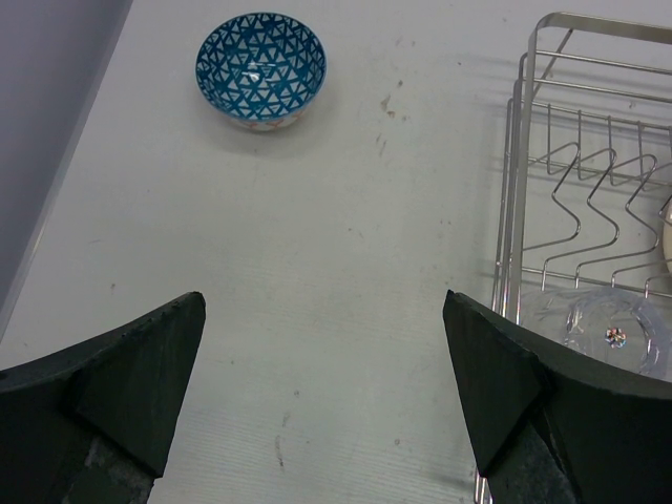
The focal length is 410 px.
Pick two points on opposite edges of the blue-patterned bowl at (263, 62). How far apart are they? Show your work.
True size: about 10.8 cm
Edge pixels: (212, 32), (310, 101)
Apparent size = sqrt((310 - 212)^2 + (101 - 32)^2) = 120 px
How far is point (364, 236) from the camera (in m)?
0.385
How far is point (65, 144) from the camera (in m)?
0.405
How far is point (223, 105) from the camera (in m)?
0.386
